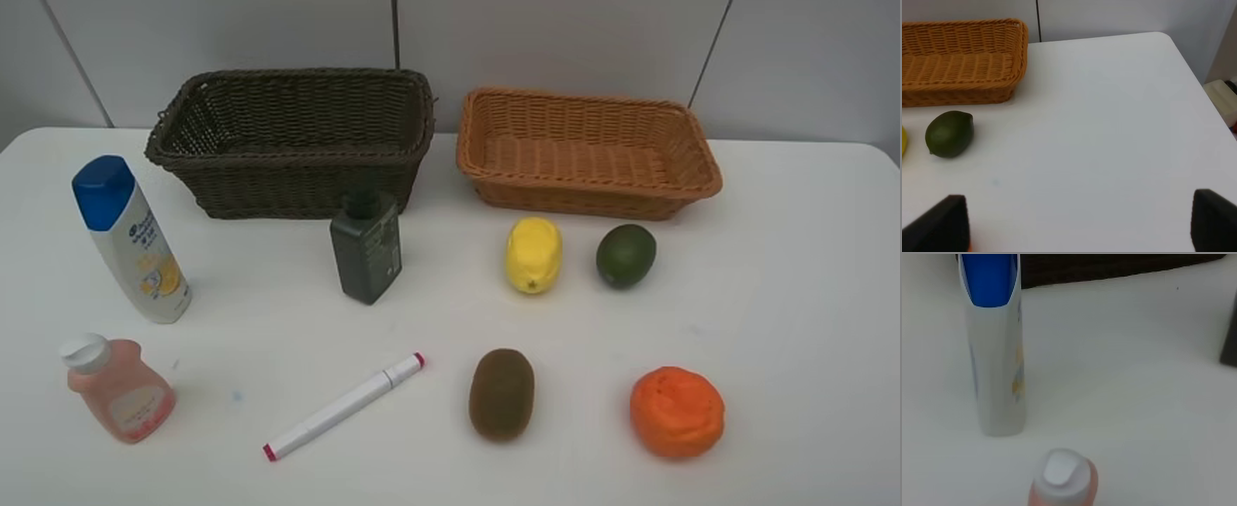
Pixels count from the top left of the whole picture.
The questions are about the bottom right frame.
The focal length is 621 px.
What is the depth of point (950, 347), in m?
0.49
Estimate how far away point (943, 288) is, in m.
0.53
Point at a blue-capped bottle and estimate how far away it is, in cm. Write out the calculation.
Location: (993, 314)
Edge pixels: (966, 316), (1022, 311)
Apparent size = √((1022 − 966)² + (316 − 311)²) = 56 px
Actual size ≈ 3.2 cm
Depth = focal length × actual size / apparent size = 621 × 3.2 / 56 = 35.5 cm
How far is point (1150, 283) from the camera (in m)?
0.54
